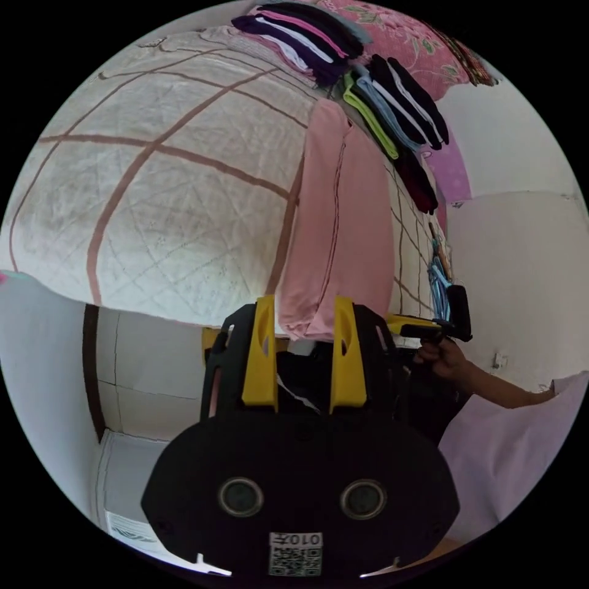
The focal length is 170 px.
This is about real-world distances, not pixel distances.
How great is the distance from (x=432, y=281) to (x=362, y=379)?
866mm

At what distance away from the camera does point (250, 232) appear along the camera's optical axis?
0.575 feet

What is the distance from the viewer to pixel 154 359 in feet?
2.38

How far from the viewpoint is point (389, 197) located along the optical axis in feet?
1.31

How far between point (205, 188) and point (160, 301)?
0.414 feet

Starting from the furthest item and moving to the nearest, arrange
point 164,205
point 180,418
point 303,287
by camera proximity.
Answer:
point 180,418
point 303,287
point 164,205

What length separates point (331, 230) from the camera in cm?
23.6

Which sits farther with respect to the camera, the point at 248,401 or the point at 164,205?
the point at 164,205

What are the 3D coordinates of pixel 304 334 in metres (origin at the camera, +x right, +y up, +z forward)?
(0.012, -0.046, 0.238)

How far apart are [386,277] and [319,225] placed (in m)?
0.21

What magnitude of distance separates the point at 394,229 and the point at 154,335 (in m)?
1.16

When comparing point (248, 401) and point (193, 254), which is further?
point (193, 254)

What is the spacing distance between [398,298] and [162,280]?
48.4 centimetres

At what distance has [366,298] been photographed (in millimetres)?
287

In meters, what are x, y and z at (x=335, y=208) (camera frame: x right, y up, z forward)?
(0.061, 0.143, 0.243)

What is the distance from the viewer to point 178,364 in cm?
80.6

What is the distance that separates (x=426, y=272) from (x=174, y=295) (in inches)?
33.05

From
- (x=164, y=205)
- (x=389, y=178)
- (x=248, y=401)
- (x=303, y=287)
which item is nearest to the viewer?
(x=248, y=401)

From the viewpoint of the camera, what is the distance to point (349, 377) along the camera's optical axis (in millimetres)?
70

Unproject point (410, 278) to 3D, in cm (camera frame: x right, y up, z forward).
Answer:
(36.6, 7.2, 48.3)

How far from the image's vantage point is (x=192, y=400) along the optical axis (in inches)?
32.94

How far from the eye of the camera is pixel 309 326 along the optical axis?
0.24 meters
